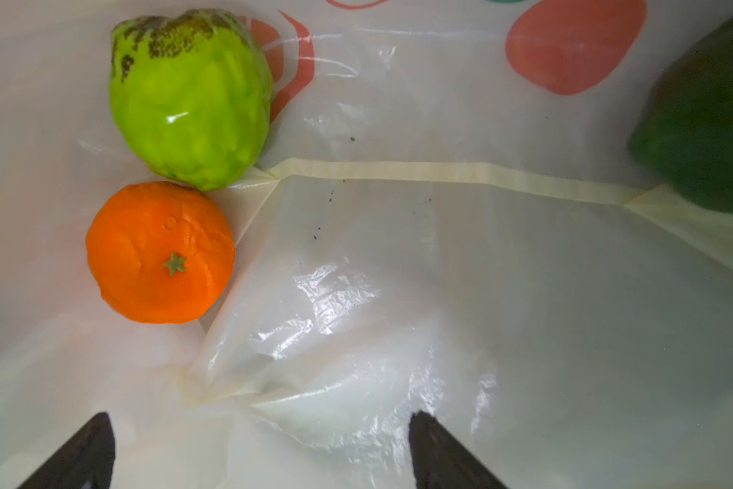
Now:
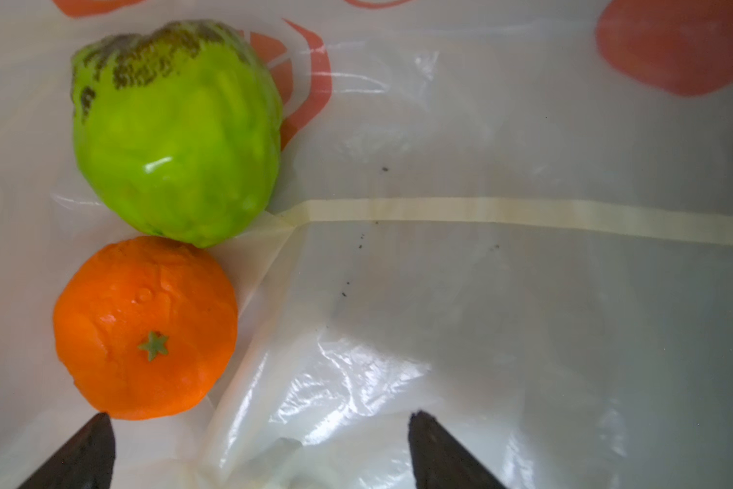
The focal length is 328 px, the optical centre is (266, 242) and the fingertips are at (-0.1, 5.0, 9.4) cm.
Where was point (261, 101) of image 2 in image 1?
[256, 76]
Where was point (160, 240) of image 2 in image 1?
[174, 184]
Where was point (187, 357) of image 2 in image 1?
[200, 274]
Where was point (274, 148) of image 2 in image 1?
[264, 114]
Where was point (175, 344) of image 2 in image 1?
[191, 263]
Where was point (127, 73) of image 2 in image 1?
[159, 47]
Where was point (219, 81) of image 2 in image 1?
[226, 58]
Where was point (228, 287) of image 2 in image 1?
[227, 225]
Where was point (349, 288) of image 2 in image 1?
[320, 232]
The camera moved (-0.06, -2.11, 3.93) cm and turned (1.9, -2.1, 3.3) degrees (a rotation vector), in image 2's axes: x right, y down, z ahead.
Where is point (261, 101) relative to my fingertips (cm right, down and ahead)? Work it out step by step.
Same point in image 1: (256, 76)
Lens distortion: small, but non-square pixels can throw off triangulation
Depth by eye ~ 11.3 cm
Right of the camera ~ -0.2 cm
Down from the camera ~ -4.6 cm
Offset = (right, down, depth) - fingertips = (-0.2, -4.6, 11.3) - (-0.1, 5.0, 9.4) = (-0.1, -9.6, 1.9) cm
Is that point where the fingertips would close? no
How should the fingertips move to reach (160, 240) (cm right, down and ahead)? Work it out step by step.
Same point in image 1: (174, 184)
Lens distortion: small, but non-square pixels can throw off triangulation
Depth by eye ~ 13.2 cm
Right of the camera = (x - centre x) * depth / focal length = (160 - 266) * 13.2 / 328 = -4.3 cm
Down from the camera = (y - centre y) * depth / focal length = (240 - 242) * 13.2 / 328 = -0.1 cm
Offset = (right, down, depth) - fingertips = (-4.3, -0.1, 13.2) - (-0.1, 5.0, 9.4) = (-4.2, -5.1, 3.8) cm
Is that point where the fingertips would close? no
